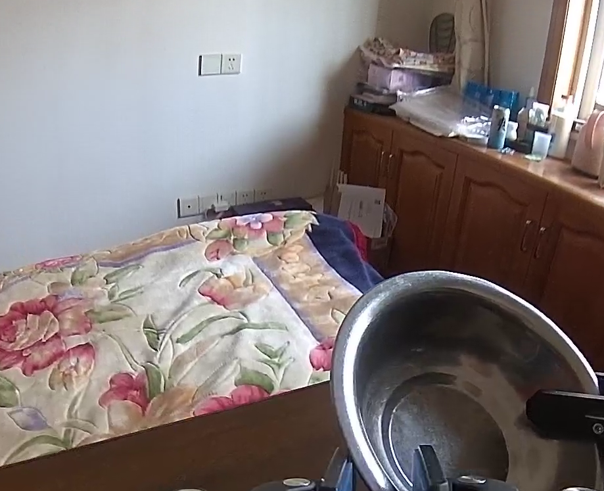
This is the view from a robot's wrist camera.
3D dist pixel (299, 235) to pixel (370, 127) (meters) ... 0.89
estimated 3D distance, pixel (191, 259) to pixel (567, 204) (meters) ... 0.99
range to pixel (299, 235) (meters) ... 1.31
pixel (476, 227) camera distance (meters) ... 1.52
pixel (301, 194) vs pixel (191, 259) nearer ... pixel (191, 259)
pixel (370, 127) camera range (meters) ... 2.01
foreground pick, pixel (69, 138) vs pixel (567, 204) ... pixel (567, 204)
